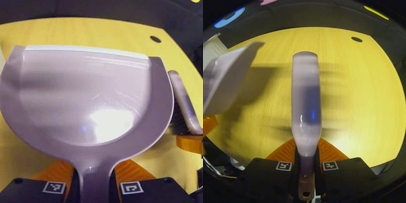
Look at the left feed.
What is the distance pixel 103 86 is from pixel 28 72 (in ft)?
0.315

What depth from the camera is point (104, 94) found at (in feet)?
0.539

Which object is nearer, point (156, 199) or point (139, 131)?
point (156, 199)

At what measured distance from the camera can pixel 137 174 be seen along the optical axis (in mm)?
93

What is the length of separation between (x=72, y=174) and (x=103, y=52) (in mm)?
158

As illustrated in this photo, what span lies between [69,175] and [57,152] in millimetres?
35

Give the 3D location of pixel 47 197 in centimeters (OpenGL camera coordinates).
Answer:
(-3.0, -6.3, -5.7)

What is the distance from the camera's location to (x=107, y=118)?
6.15 inches

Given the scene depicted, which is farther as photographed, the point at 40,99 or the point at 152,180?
the point at 40,99

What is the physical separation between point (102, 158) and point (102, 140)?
31mm

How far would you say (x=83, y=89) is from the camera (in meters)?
0.162

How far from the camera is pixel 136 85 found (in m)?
0.172

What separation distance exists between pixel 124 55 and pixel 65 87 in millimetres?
91

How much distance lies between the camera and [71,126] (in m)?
0.147

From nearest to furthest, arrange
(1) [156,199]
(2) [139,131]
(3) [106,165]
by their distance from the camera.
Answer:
(1) [156,199] < (3) [106,165] < (2) [139,131]

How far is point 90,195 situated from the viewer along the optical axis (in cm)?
8.7

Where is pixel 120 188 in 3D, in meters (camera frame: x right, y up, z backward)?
(0.013, -0.063, -0.072)

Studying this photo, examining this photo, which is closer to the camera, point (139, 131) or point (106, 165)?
point (106, 165)

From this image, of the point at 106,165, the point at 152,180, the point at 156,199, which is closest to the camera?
the point at 156,199

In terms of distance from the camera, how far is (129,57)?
0.570 feet

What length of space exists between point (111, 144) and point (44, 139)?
7.2cm

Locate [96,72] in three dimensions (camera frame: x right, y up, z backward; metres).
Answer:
(-0.006, 0.040, -0.167)

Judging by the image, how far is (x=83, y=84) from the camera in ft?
0.534
